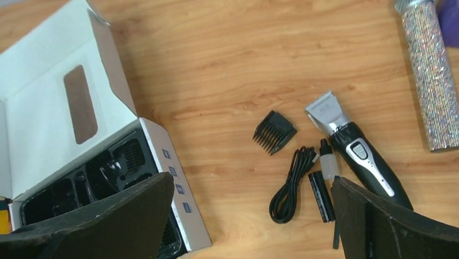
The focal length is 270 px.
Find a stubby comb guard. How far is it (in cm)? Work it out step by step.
Location: (275, 131)
Endpoints: (261, 146), (286, 118)
Apparent span = sqrt((286 - 261)^2 + (146 - 118)^2) = 38 px
Real span ≈ 5.4 cm
Depth = focal length * real span / apparent span = 270 * 5.4 / 38 = 38.4 cm
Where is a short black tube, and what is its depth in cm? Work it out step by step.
Location: (320, 196)
Endpoints: (314, 171), (330, 221)
Apparent span = sqrt((330 - 314)^2 + (221 - 171)^2) = 52 px
Real span ≈ 6.5 cm
Depth = focal length * real span / apparent span = 270 * 6.5 / 52 = 33.8 cm
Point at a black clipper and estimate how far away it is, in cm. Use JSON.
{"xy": [366, 151], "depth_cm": 31.8}
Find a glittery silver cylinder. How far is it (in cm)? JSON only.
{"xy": [434, 79], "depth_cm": 31.3}
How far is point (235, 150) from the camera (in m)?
0.409
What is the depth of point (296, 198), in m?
0.360
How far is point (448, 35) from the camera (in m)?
0.335
